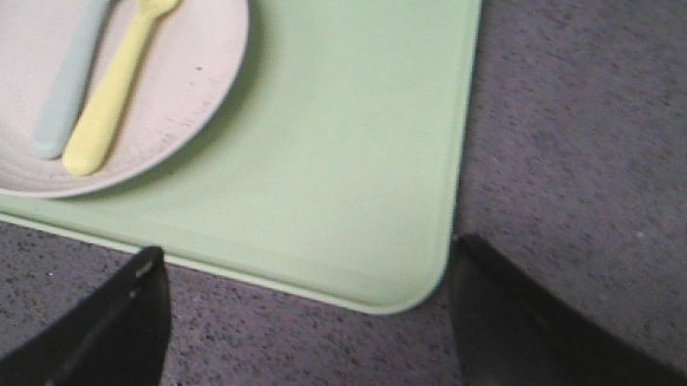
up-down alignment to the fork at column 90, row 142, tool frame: down: 4.9 centimeters
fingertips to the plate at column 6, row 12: 33.5 centimeters
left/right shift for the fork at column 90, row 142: left: 12.2 centimeters
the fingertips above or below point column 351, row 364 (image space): above
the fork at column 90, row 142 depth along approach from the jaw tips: 19.6 centimeters
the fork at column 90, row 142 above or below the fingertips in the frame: above
